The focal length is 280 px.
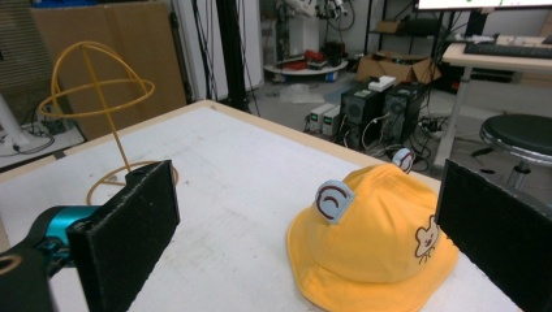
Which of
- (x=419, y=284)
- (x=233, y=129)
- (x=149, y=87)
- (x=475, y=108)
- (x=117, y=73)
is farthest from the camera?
(x=475, y=108)

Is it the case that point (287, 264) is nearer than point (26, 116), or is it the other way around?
point (287, 264)

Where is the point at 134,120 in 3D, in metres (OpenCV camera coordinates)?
(-1.018, -0.253, 2.031)

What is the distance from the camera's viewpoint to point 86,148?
2.246ft

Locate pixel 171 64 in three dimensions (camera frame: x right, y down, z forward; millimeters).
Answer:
(-767, -666, 2064)

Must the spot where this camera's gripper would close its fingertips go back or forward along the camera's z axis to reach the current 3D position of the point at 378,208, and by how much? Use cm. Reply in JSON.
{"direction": "forward", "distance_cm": 17.6}

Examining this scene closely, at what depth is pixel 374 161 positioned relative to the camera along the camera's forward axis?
58.3cm

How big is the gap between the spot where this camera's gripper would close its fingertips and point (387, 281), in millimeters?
248

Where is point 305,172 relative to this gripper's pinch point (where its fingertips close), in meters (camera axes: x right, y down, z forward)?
(0.047, 0.026, 0.428)

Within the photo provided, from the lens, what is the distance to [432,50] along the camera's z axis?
2.62 m

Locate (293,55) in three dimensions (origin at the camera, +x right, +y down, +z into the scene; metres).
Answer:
(0.202, -1.159, 3.272)

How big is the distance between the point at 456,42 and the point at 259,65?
164.3cm

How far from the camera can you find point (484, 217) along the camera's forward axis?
0.07 metres

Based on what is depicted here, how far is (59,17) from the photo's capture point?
1567 mm

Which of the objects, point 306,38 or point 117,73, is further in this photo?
point 306,38

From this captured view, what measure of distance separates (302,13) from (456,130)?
6.229 ft

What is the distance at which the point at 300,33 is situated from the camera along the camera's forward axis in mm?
3176

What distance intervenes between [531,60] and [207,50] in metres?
1.40

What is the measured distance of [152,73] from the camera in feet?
6.57

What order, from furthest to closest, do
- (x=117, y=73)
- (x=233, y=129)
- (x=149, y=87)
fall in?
(x=149, y=87) → (x=117, y=73) → (x=233, y=129)

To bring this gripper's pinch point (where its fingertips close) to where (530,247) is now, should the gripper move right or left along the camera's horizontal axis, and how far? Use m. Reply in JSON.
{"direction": "right", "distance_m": 0.043}

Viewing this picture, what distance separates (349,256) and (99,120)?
205.8 cm

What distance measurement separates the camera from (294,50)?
3.33 metres

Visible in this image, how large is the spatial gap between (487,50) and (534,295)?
60.75 inches

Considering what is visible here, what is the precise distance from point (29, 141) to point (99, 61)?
2.572 ft

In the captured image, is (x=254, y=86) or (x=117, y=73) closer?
(x=117, y=73)

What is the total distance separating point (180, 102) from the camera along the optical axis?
7.272 ft
